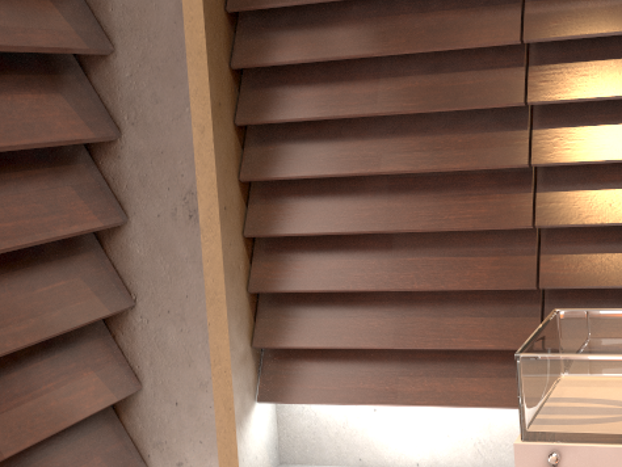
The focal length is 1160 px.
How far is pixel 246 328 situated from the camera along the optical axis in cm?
394

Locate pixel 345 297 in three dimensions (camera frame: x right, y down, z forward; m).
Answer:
(0.12, 0.21, 3.91)

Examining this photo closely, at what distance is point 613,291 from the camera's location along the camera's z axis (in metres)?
3.59

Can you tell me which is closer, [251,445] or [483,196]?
[483,196]

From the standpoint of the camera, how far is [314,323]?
12.8ft

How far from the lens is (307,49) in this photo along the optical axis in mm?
3776

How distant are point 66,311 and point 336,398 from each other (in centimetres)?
165

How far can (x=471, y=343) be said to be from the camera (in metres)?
3.69

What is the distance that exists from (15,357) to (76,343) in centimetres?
21

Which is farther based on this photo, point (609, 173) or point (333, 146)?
point (333, 146)

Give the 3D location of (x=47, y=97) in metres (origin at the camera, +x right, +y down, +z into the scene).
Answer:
(-0.54, -0.28, 2.40)

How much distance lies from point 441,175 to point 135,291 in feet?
4.66

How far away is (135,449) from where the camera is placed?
8.73 ft

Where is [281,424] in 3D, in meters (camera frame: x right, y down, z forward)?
(-0.10, 0.67, 4.16)

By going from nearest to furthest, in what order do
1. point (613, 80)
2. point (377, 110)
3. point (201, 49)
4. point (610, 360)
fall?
point (610, 360) < point (201, 49) < point (613, 80) < point (377, 110)

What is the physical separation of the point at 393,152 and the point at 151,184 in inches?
51.9

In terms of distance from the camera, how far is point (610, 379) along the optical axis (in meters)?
1.60

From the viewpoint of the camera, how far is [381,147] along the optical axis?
375 cm

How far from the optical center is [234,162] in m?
3.89

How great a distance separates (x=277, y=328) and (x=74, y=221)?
1.62 metres

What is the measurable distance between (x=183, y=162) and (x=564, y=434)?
1192 millimetres

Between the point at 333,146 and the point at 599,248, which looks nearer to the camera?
the point at 599,248

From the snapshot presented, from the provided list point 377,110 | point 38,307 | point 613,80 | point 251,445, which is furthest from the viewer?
point 251,445
